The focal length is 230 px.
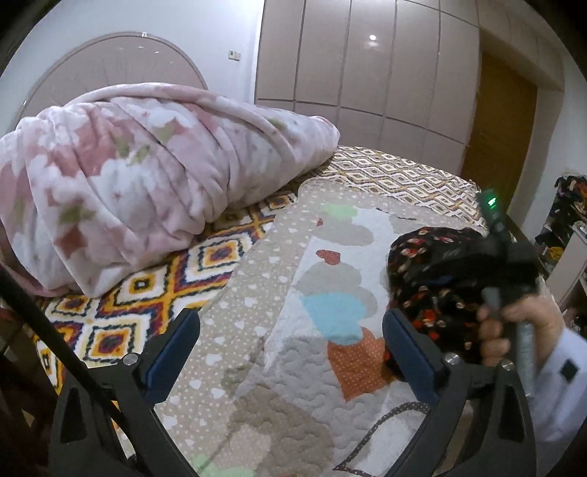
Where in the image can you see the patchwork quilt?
(279, 352)

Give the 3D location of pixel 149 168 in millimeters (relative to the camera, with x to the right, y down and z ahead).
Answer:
(-214, -116, 277)

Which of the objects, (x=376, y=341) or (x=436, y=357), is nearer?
(x=436, y=357)

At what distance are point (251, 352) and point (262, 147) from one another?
1.242 ft

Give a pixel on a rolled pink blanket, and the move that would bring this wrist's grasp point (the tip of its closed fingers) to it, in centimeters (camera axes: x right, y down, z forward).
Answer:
(147, 176), offset (-21.5, -13.7, 14.4)

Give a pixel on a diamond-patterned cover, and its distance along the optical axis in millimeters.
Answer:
(396, 176), 899 millimeters

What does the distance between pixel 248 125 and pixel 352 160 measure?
741mm

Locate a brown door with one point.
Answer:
[499,128]

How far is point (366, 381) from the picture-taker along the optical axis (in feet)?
0.710

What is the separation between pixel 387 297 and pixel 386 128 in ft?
6.479

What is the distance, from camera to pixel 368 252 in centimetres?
41.6

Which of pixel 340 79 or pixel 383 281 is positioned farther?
pixel 340 79

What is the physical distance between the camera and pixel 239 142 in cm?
38.1

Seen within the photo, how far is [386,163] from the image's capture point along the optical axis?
103.1 centimetres

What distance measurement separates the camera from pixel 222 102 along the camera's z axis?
33.7 centimetres

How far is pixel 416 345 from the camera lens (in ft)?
0.253

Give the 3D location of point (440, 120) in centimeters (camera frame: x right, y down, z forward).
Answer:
(136.7, -115.5, 150.2)

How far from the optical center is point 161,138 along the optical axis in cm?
28.2

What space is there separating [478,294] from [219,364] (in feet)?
0.955

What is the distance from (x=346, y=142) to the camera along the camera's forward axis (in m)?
1.961

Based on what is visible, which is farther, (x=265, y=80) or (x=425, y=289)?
(x=265, y=80)
